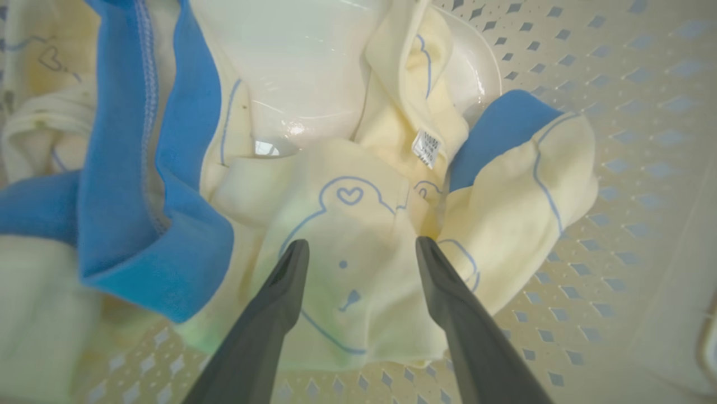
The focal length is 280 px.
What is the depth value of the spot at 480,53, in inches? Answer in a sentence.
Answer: Seen from the camera, the spot at 480,53 lies at a depth of 7.6 in.
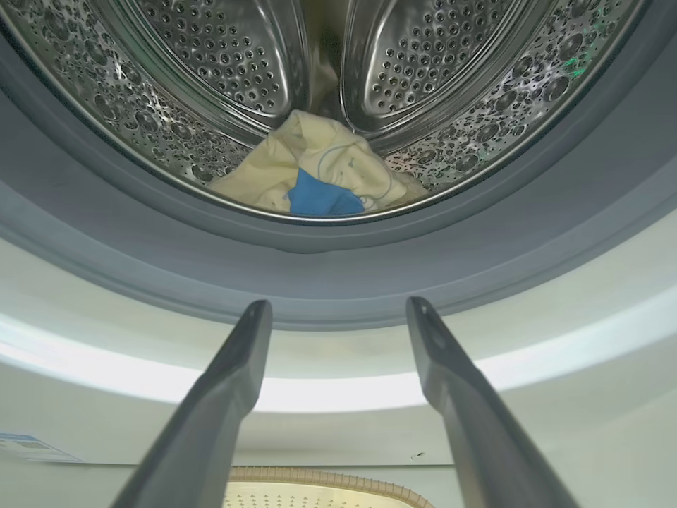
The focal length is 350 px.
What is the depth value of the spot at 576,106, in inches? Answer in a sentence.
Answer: Seen from the camera, the spot at 576,106 lies at a depth of 7.1 in.
